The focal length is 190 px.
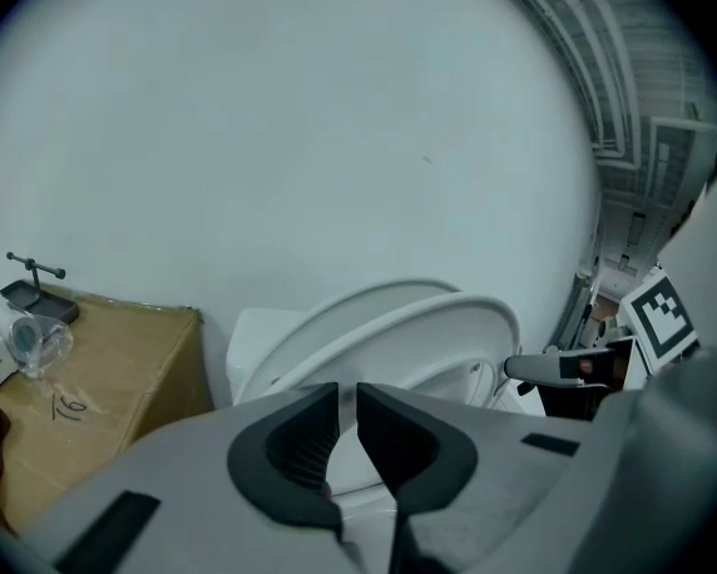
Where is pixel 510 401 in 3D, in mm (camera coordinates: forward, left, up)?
(524, -559, -409)

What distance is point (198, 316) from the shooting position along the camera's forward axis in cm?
28.5

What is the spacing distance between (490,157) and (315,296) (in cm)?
59.9

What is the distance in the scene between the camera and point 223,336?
31.9cm

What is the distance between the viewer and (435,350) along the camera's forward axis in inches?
5.08

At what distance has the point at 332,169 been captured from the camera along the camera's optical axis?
0.298 metres

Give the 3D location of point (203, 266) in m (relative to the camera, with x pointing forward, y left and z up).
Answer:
(0.266, 0.263, 0.037)

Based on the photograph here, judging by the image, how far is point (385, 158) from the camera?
12.79 inches

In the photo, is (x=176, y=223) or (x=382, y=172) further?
(x=382, y=172)

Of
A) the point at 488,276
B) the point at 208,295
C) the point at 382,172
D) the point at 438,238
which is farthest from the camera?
the point at 488,276

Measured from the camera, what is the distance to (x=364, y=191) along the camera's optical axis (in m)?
0.332

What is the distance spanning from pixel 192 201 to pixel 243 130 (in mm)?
139

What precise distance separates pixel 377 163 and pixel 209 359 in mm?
523

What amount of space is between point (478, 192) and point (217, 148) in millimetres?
583

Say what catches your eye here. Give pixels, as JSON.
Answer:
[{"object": "raised seat ring", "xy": [449, 322]}]

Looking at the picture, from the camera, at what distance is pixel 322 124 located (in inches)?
10.39

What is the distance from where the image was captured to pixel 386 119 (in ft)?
0.977

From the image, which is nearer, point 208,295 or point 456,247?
point 208,295
